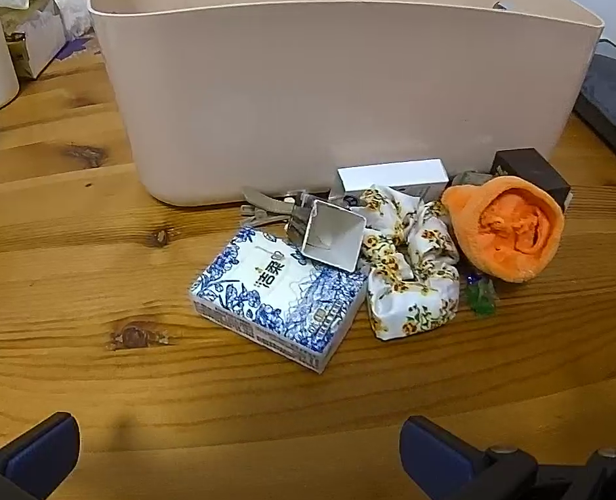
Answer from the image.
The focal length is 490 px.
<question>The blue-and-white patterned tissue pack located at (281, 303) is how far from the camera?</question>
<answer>19.7 cm.</answer>
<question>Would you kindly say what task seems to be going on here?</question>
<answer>It looks like small items on the table are being sorted or tidied, perhaps into the large bin.</answer>
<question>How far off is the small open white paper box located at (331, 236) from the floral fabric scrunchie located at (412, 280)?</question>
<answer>4.9 cm.</answer>
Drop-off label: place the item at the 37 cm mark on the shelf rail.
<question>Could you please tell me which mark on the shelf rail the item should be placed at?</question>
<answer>The item should be placed at the 37 cm mark.</answer>
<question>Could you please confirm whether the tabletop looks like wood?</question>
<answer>Yes, the tabletop has a visible wood grain and knots.</answer>
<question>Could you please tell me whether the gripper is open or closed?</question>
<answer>The gripper is open, with its two jaws spread well apart.</answer>
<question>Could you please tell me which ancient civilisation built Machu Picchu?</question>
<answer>The Inca</answer>
